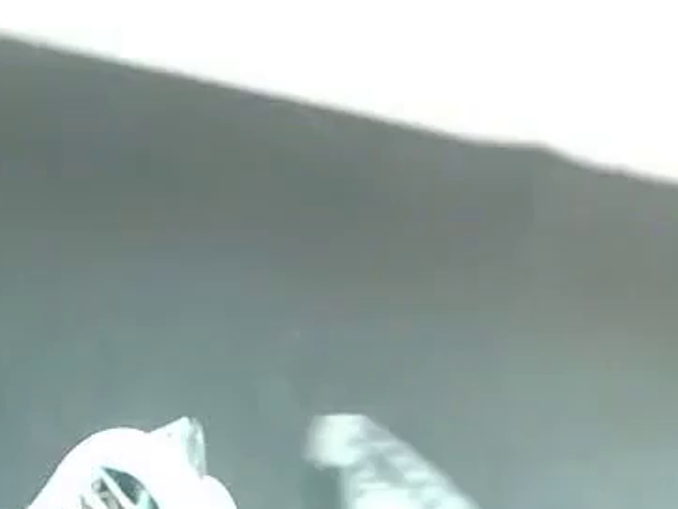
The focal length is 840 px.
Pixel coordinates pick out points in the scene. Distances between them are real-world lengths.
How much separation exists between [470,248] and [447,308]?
0.04 m

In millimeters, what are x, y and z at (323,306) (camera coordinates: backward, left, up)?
(-425, 8, -26)

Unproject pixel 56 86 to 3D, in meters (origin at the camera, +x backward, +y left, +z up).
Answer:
(-0.454, 0.153, 0.091)

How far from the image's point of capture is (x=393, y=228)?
0.45 meters

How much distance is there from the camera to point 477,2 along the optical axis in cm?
43.6

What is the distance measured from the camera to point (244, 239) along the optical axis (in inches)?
17.06

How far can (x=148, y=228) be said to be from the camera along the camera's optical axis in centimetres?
42.6

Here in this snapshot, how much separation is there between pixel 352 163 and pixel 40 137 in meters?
0.17

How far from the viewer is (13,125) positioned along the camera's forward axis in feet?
1.44

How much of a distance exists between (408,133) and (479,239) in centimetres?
7.2

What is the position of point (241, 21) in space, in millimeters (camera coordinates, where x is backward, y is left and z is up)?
(-447, 51, 121)

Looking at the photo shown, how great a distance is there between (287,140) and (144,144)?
0.254 ft

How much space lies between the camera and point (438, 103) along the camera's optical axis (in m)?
0.47

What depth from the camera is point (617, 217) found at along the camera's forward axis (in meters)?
0.48

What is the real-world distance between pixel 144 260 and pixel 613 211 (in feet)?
0.84

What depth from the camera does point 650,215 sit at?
0.48 m

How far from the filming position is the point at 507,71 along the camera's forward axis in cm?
46.2
